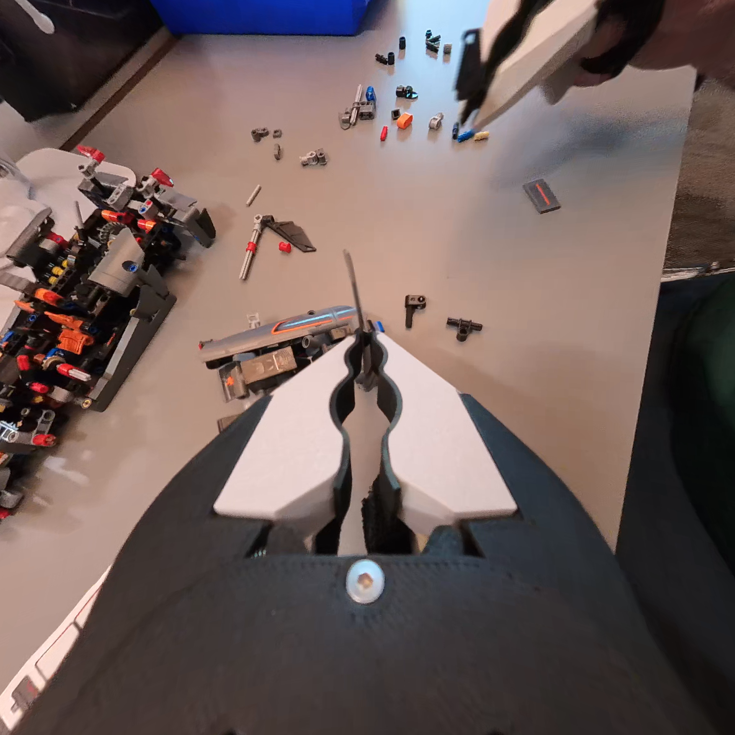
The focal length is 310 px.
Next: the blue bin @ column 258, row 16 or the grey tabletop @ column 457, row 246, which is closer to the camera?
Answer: Going with the grey tabletop.
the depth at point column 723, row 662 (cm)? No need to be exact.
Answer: 17 cm from the camera.
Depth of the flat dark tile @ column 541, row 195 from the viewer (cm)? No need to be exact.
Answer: About 25 cm from the camera.
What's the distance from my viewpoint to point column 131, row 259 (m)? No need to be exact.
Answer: 0.22 m, roughly.
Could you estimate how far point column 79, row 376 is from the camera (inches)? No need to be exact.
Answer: The camera is 8 in from point column 79, row 376.
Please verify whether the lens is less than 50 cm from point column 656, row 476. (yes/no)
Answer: Yes
